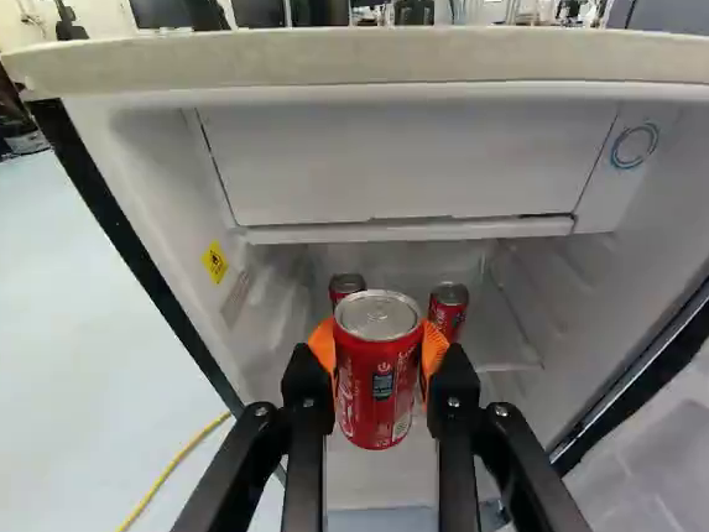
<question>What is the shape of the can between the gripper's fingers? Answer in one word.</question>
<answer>Cylindrical</answer>
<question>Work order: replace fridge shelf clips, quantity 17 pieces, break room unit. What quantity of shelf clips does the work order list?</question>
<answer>The work order lists 17 pieces.</answer>
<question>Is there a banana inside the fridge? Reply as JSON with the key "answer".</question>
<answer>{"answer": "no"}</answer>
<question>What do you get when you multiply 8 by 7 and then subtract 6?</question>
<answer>The result is 50.</answer>
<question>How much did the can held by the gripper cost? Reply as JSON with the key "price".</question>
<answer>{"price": "can't tell from the photo"}</answer>
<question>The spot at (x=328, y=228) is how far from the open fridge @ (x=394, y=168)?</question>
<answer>3.5 inches</answer>
